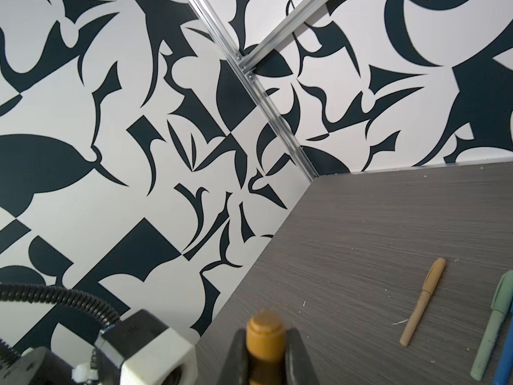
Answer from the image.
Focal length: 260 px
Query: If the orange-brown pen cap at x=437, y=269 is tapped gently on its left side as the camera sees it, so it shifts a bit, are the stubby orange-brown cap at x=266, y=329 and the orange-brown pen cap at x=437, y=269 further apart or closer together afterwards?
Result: further apart
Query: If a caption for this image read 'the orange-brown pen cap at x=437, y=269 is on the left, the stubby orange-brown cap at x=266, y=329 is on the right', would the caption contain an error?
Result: yes
